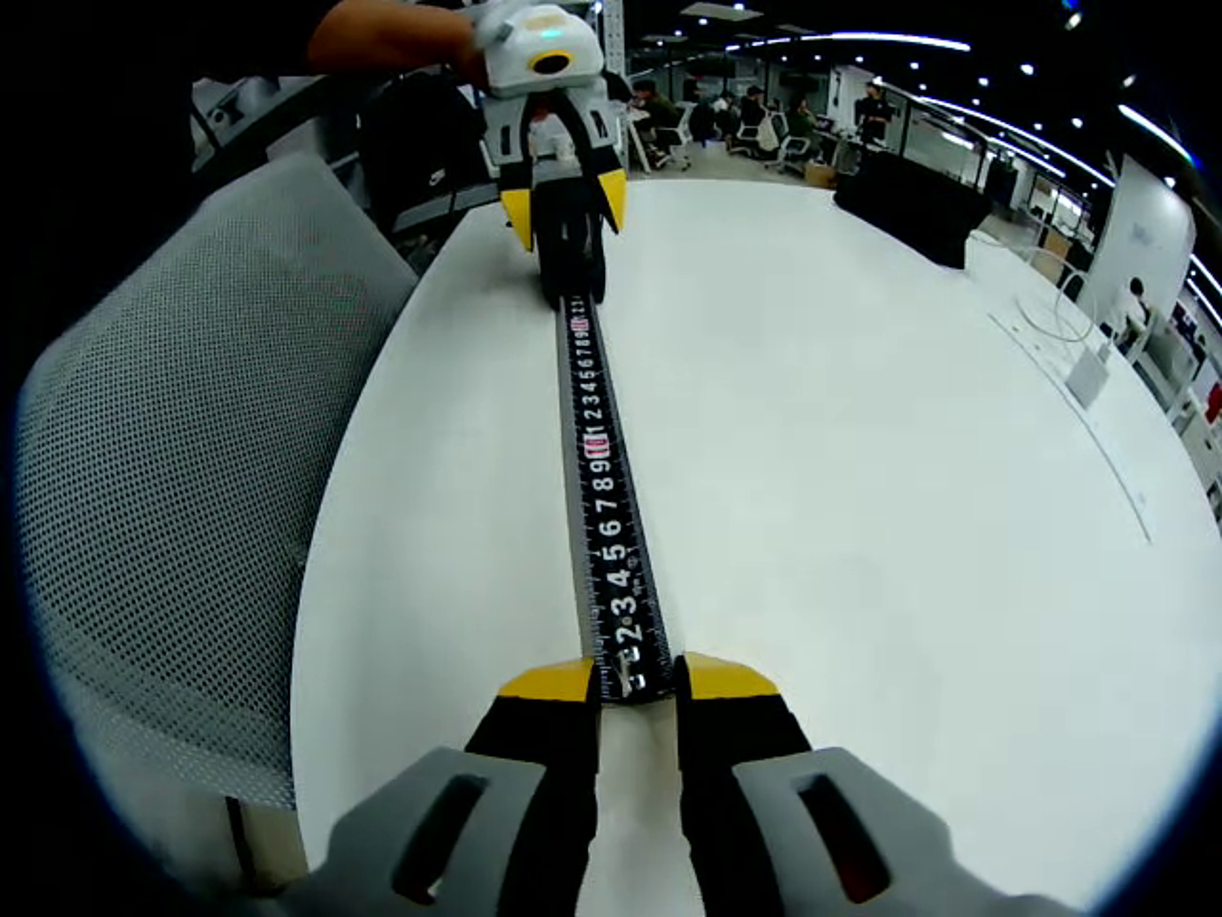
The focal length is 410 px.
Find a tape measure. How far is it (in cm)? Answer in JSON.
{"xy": [613, 574], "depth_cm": 13.7}
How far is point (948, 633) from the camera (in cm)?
11.8
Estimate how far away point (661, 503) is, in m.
0.166
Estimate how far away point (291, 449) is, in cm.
19.1
